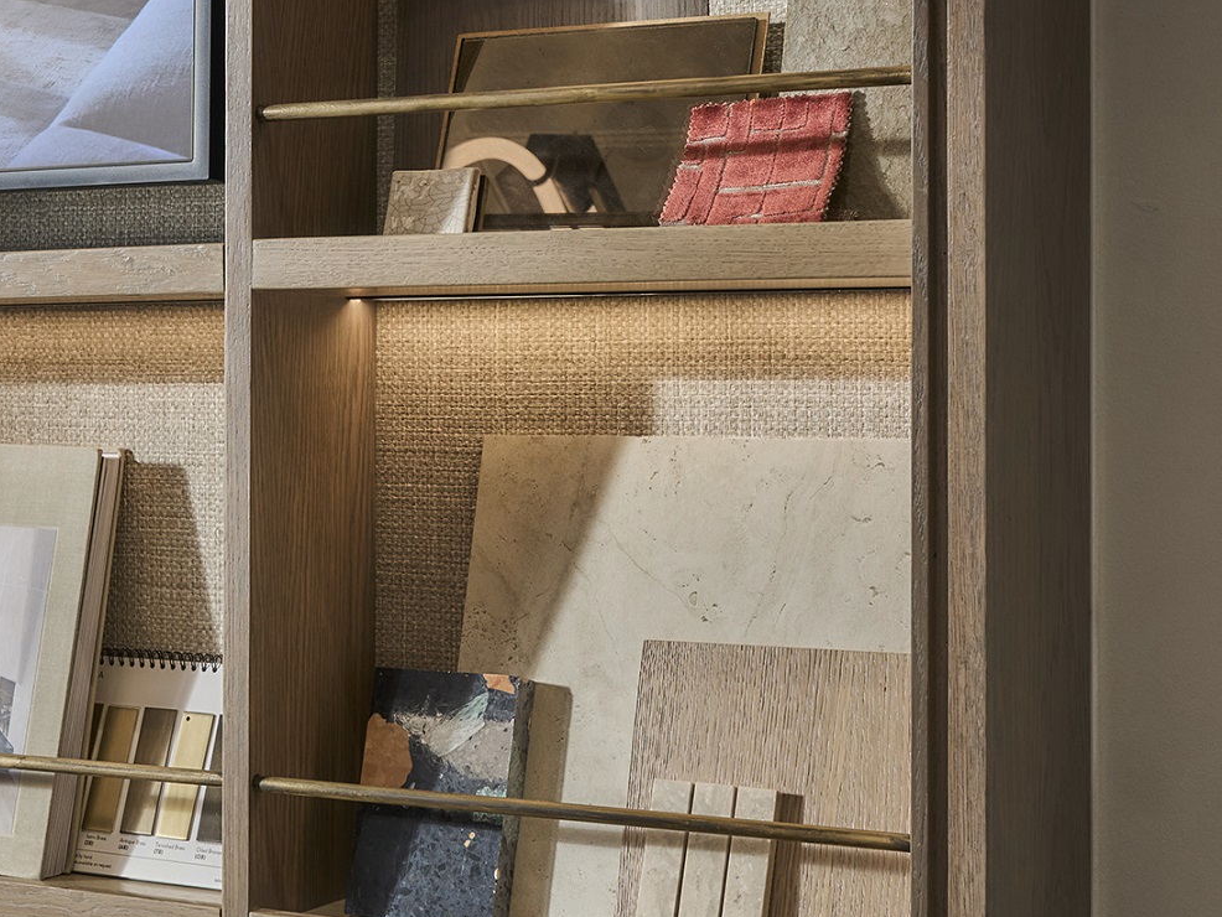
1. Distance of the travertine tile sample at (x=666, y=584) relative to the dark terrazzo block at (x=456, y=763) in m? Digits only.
0.19
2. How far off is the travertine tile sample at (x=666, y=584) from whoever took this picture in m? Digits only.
1.97
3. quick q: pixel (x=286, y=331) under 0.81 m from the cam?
no
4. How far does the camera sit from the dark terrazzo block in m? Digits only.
1.97
